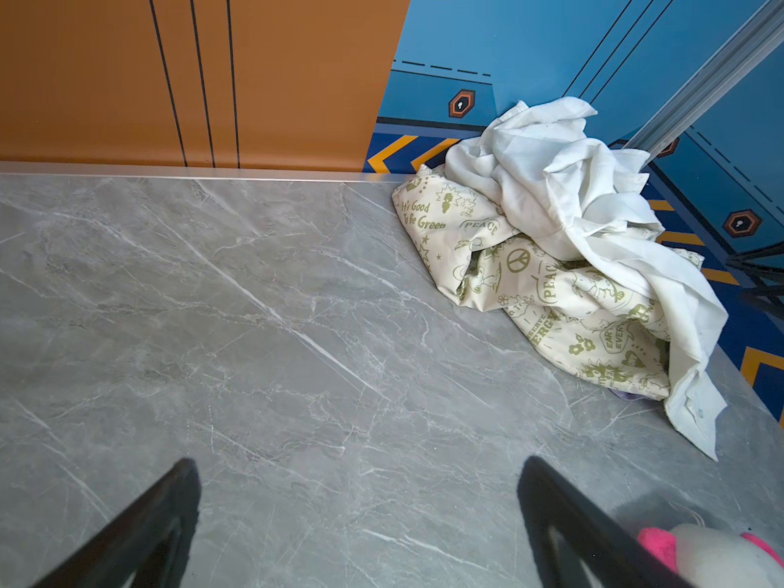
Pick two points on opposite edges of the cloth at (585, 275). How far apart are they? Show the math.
Physical size: about 26.2 cm
Edge pixels: (539, 351), (647, 176)
Size in the image = sqrt((647 - 539)^2 + (351 - 176)^2) = 206 px
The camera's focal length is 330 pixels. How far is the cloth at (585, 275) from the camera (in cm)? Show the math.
Distance from the camera = focal length * physical size / size in the image = 330 * 26.2 / 206 = 42.0 cm
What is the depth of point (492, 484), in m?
0.348
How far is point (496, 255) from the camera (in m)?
0.438
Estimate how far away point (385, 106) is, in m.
0.489
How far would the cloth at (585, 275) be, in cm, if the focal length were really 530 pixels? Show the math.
Distance from the camera = focal length * physical size / size in the image = 530 * 26.2 / 206 = 67.4 cm
